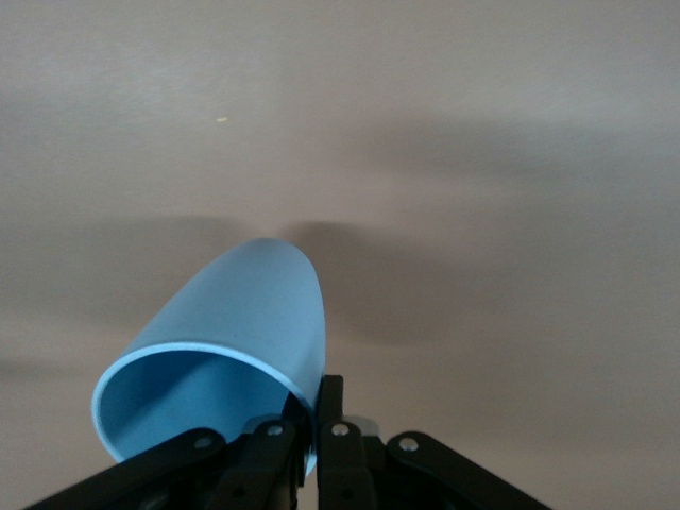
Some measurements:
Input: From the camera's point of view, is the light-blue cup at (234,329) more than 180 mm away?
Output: No.
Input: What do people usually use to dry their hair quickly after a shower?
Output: A hair dryer.
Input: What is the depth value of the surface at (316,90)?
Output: 255 mm.
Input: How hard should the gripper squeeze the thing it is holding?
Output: Gently, just enough to stop slipping.
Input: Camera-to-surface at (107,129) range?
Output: 259 mm.
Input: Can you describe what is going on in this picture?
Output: A black gripper is holding a light blue cup by its rim, with the open end facing the camera. Behind it is a plain beige-grey surface with soft shadows and one tiny yellowish speck.
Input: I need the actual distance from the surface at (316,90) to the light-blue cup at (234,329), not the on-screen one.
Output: 181 mm.
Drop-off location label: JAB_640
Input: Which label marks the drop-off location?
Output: JAB_640
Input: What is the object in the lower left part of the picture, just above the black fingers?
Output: It is a light blue cup tipped on its side.
